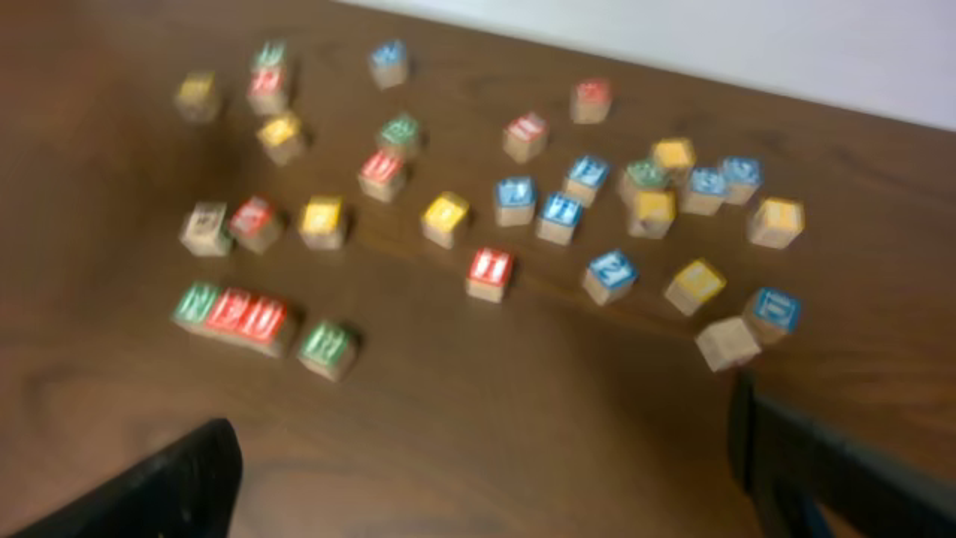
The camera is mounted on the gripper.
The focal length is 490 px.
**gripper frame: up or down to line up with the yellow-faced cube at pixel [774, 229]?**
Down

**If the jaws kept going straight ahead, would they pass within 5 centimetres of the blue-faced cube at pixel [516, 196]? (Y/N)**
N

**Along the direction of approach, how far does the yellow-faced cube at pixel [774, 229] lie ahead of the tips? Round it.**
Around 34 centimetres

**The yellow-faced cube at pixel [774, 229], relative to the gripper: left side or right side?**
Right

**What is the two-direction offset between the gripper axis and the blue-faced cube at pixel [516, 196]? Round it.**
Right by 4 centimetres and down by 6 centimetres

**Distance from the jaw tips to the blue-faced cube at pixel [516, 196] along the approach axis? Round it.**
Around 37 centimetres

